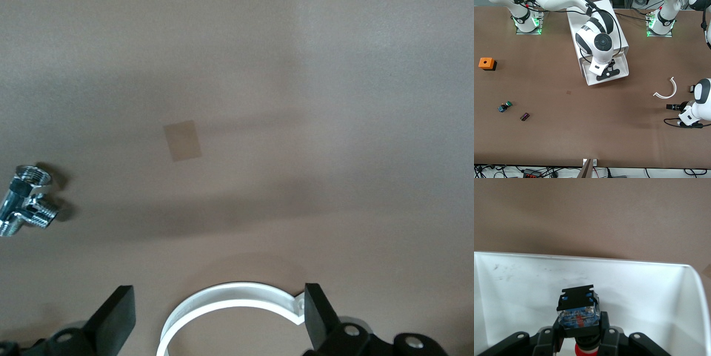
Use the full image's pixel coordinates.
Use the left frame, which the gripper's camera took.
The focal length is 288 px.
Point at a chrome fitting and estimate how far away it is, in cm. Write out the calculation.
Position in the image: (29, 201)
Edge pixels: (29, 165), (29, 224)
Span in pixels = 224 - 165 = 59 px
Physical span: about 4.6 cm
Depth = focal length * physical span / span in pixels = 288 * 4.6 / 59 = 22.5 cm
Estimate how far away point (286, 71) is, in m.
0.22
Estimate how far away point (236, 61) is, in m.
0.21
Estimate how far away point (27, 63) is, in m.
0.20
